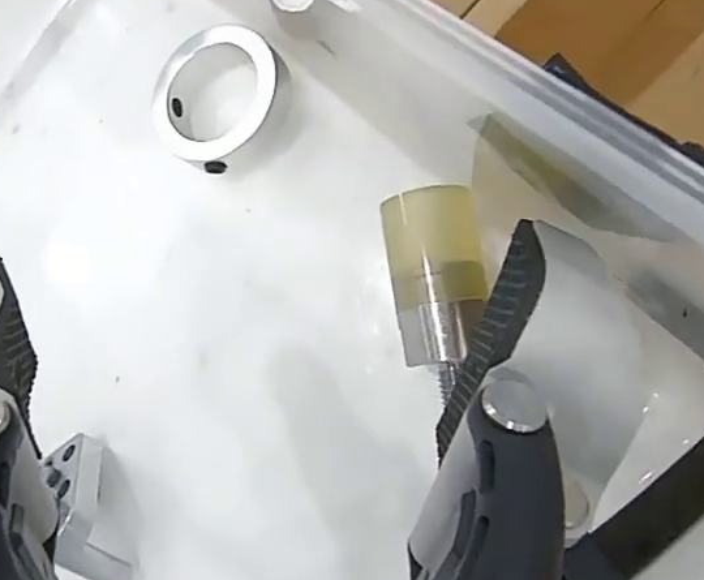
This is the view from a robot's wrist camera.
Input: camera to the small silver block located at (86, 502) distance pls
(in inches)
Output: 8.0 in
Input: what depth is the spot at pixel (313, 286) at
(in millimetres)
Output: 201 mm
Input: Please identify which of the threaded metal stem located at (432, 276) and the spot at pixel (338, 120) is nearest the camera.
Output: the threaded metal stem located at (432, 276)
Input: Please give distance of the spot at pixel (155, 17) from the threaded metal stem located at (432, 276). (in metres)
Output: 0.161 m
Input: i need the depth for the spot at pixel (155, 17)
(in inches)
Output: 9.4 in
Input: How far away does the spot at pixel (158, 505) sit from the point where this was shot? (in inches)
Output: 8.3 in
